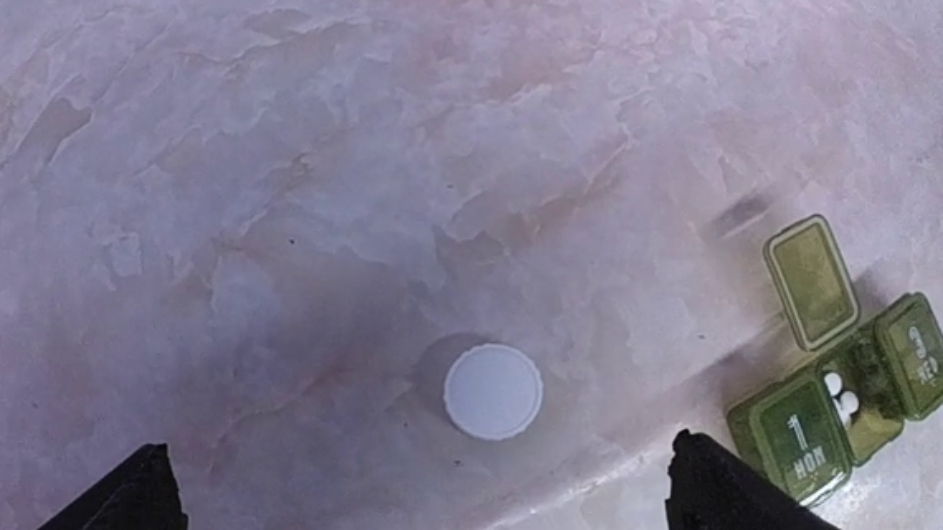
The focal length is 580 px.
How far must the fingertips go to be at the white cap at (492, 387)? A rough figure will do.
Something like 3 in.
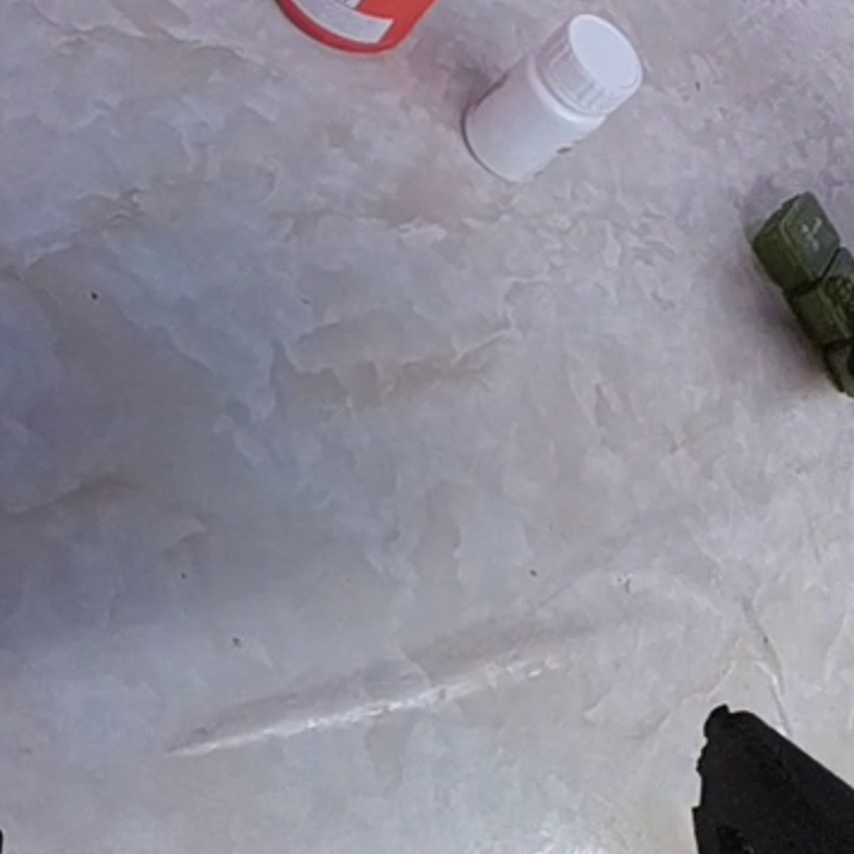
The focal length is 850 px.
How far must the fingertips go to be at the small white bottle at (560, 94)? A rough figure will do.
Something like 8 in.
